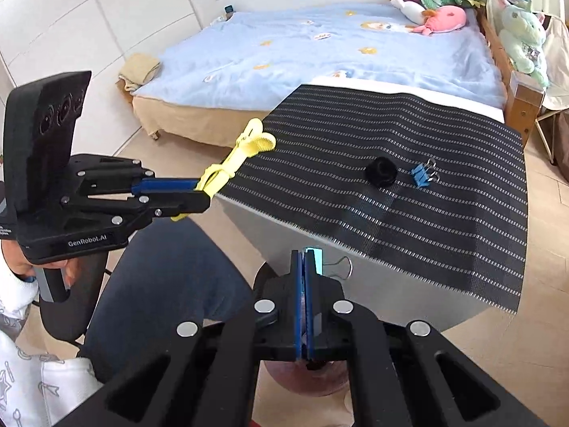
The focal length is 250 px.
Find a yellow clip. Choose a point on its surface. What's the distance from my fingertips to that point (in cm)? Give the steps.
Where the fingertips would meet: pixel (301, 265), depth ≈ 12.9 cm
Yellow clip: pixel (253, 142), depth ≈ 17.6 cm
Forward = object depth - fingertip depth = 17.6 - 12.9 = 4.7 cm
Right of the fingertips ≈ -3.4 cm
Down from the fingertips ≈ -7.7 cm
Total distance = √(forward² + right² + down²) = √(4.7² + (-3.4)² + (-7.7)²) = 9.6 cm
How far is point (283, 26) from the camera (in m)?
1.18
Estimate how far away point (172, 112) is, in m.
1.02
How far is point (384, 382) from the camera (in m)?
0.05
